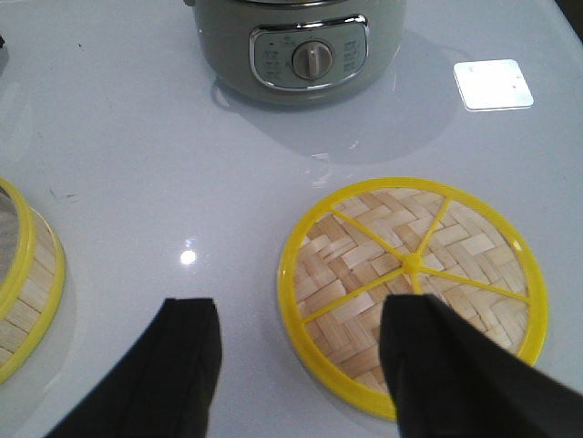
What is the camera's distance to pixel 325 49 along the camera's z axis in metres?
0.443

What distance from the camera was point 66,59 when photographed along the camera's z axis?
2.018 feet

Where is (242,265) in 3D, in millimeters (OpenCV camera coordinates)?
(-43, 53, 423)

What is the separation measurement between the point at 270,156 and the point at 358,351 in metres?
0.238

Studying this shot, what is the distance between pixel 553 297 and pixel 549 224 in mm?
76

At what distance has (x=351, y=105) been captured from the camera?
536 millimetres

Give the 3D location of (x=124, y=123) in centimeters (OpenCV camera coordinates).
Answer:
(-19.6, -10.1, 53.9)

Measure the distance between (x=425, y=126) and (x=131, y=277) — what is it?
35.2 centimetres

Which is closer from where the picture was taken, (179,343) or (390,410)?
(179,343)

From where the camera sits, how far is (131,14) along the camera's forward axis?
66.8cm

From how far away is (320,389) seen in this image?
356mm

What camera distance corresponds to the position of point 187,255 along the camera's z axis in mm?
431

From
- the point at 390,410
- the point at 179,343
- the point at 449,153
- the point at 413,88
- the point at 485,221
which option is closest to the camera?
the point at 179,343

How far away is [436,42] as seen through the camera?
0.594 meters

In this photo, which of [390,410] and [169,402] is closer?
[169,402]

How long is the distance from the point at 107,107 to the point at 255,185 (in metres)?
0.229

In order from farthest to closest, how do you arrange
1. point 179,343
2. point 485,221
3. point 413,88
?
point 413,88 > point 485,221 > point 179,343

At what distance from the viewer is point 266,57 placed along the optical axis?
1.483 ft

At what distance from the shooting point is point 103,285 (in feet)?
1.372

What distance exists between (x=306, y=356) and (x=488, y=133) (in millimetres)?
322

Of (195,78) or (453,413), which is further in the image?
(195,78)

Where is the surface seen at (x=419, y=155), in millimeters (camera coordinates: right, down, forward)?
(142, -57, 487)
